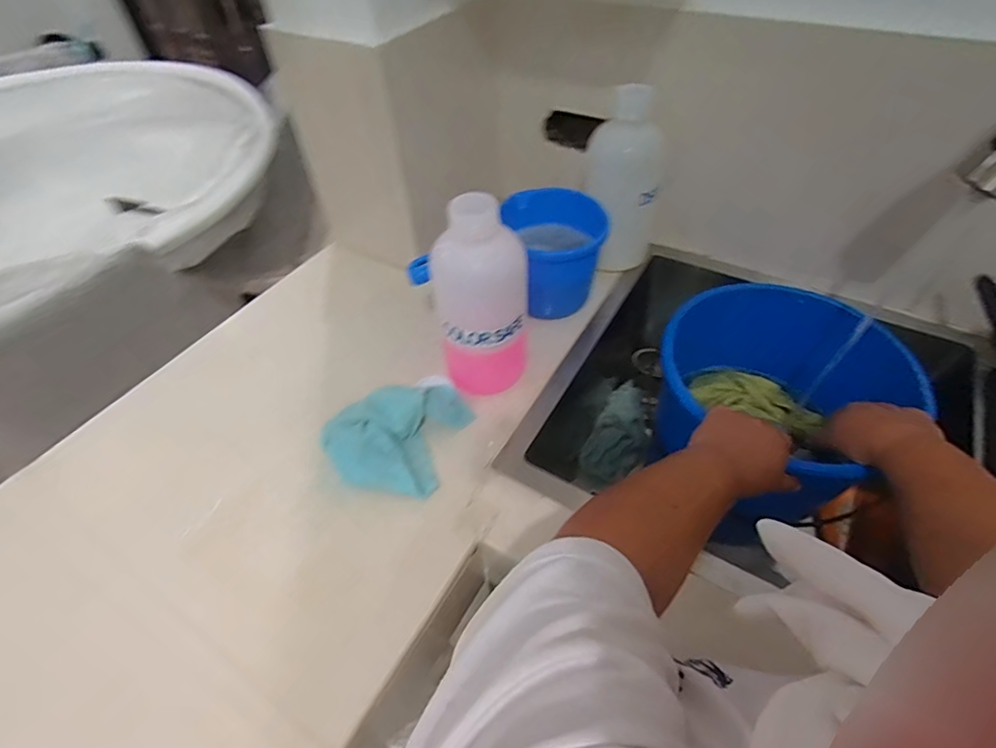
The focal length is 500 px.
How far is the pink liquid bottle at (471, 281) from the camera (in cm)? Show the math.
Edges: (477, 192), (477, 397)
Real size ≈ 21.3 cm
Apparent size = 397 - 192 = 205 px
Distance from the camera = focal length * real size / apparent size = 500 * 21.3 / 205 = 52.0 cm
